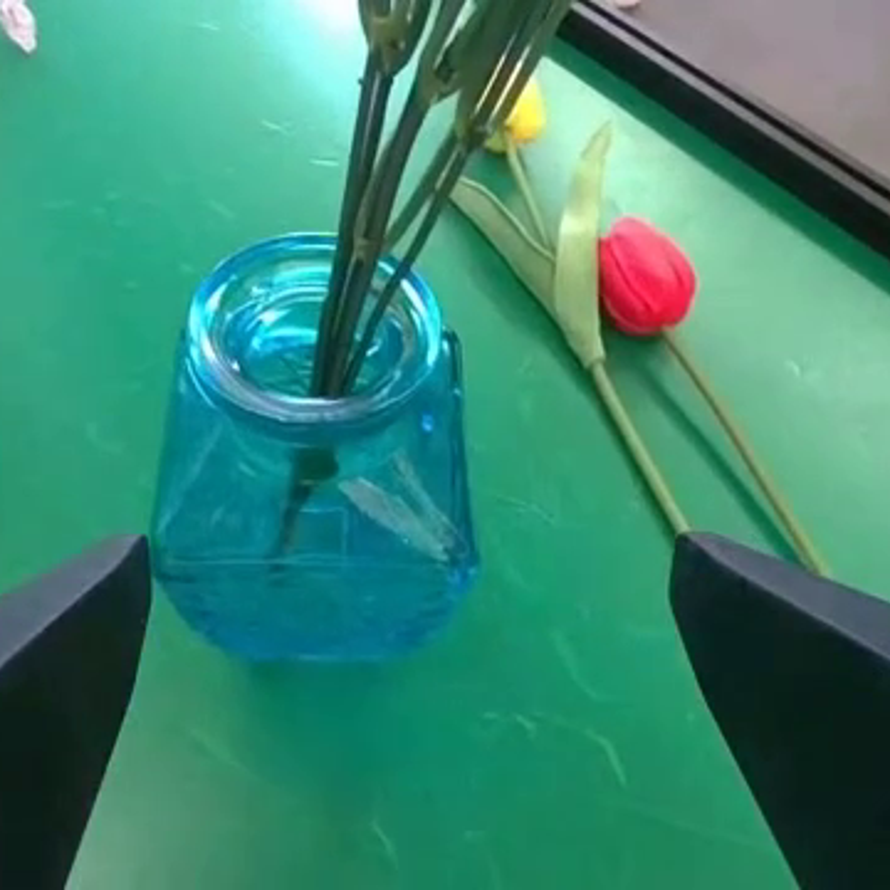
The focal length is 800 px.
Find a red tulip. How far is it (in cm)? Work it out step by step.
Position in the image: (646, 270)
Opposite edges: (647, 223), (647, 334)
Span in the image = 334 - 223 = 111 px
Actual span ≈ 4.4 cm
Depth = focal length · actual span / span in the image = 800 · 4.4 / 111 = 31.7 cm
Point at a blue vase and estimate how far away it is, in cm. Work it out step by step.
Position in the image: (317, 569)
Opposite edges: (164, 447), (463, 447)
Span in the image = 463 - 164 = 299 px
Actual span ≈ 6.3 cm
Depth = focal length · actual span / span in the image = 800 · 6.3 / 299 = 16.9 cm
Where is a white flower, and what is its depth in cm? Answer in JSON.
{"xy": [21, 38], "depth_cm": 39.8}
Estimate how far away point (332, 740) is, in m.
0.229
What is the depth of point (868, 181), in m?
0.346
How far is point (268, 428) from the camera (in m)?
0.135
